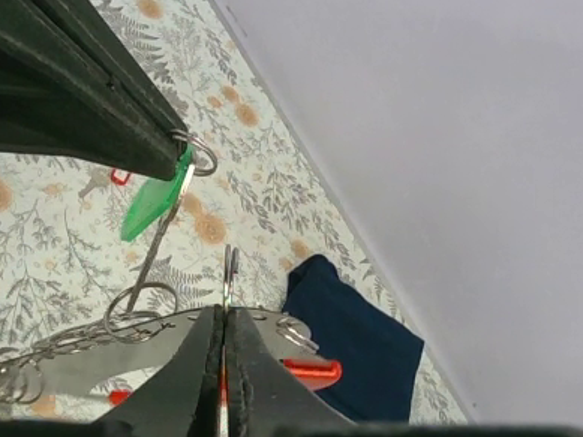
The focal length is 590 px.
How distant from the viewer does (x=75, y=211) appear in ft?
2.108

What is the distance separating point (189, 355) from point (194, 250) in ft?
2.037

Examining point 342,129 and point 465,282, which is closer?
point 465,282

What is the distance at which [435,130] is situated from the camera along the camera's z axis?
0.800 metres

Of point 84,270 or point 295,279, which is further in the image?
point 295,279

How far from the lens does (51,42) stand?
4.79 inches

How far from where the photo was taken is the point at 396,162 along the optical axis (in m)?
0.852

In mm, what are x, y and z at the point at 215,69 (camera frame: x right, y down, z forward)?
(-117, -225, 888)

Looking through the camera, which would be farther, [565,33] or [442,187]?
[442,187]

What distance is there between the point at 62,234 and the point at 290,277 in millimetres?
304

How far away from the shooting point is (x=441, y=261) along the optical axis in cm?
85.3

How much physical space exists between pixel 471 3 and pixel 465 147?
0.173m

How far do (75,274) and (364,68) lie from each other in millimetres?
484

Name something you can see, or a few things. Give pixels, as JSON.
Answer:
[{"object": "keyring", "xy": [137, 309]}]

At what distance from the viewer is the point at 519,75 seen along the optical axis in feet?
2.338

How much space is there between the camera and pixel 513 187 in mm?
756

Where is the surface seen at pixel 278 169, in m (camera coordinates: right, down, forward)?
(-0.022, -0.071, 0.871)

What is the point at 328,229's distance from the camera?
0.878 m
